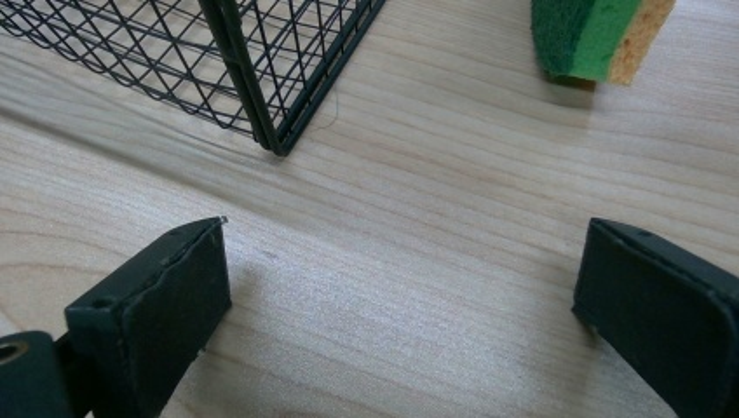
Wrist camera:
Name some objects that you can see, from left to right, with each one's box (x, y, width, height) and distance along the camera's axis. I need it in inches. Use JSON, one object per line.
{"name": "black wire mesh basket", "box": [0, 0, 383, 155], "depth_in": 5.2}
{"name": "green sponge", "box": [532, 0, 143, 84], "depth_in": 4.4}

